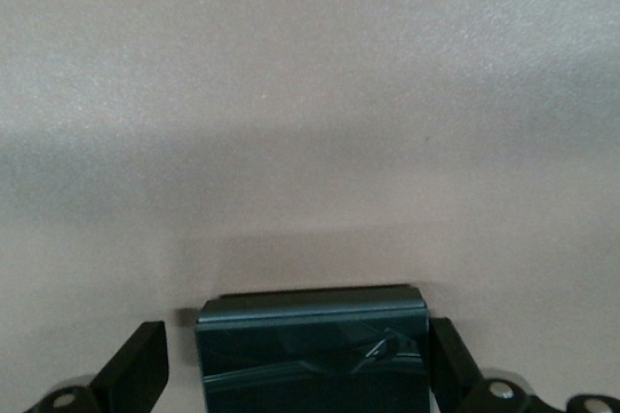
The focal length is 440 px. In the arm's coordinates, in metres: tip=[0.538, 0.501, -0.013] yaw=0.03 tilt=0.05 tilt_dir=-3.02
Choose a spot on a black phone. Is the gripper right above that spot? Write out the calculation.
Black phone: pixel (314, 370)
Spot straight below the gripper: (297, 327)
Gap right in the picture ≈ 0.008 m
Gap up in the picture ≈ 0.001 m
Picture right, in the arm's axes = (cos(yaw), sin(yaw)) = (cos(0.03), sin(0.03)) = (1.000, 0.030)
Picture up, in the arm's axes = (-sin(yaw), cos(yaw)) = (-0.030, 1.000)
Move = gap right × picture right + gap up × picture up = 0.008 × (1.000, 0.030) + 0.001 × (-0.030, 1.000) = (0.008, 0.001) m
New position = tip + move = (0.538, 0.501) + (0.008, 0.001) = (0.546, 0.502) m
Distance to move = √(0.008² + 0.001²) = 0.008 m
Lined up (within 0.02 m)? 0.008 < 0.02, so yes
